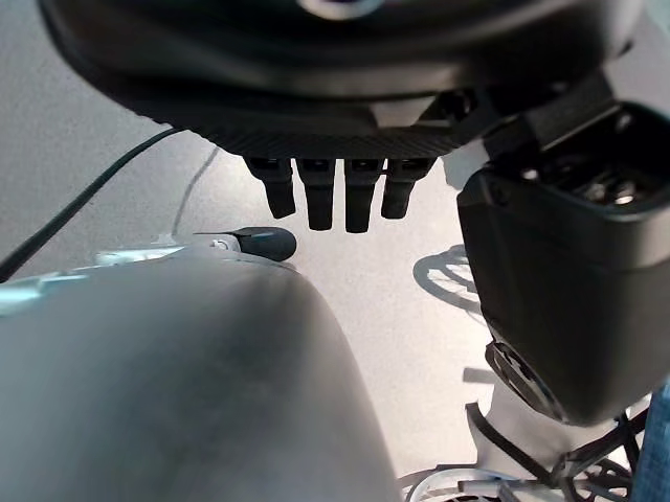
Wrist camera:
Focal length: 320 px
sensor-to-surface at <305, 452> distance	110 mm
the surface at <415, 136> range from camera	67 mm
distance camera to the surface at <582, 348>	74 mm
